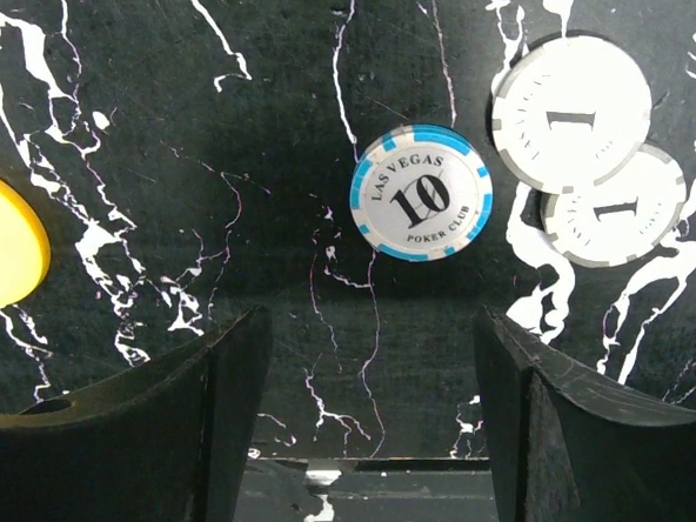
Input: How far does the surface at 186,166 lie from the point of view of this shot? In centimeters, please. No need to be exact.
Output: I'd say 15 centimeters.
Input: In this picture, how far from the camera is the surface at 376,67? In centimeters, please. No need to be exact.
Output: About 13 centimeters.
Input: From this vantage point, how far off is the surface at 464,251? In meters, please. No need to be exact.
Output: 0.16 meters, roughly.
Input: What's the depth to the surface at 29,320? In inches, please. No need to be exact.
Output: Estimated at 7 inches.
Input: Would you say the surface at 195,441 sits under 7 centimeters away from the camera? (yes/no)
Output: No.
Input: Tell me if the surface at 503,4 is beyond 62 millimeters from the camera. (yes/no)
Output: Yes.
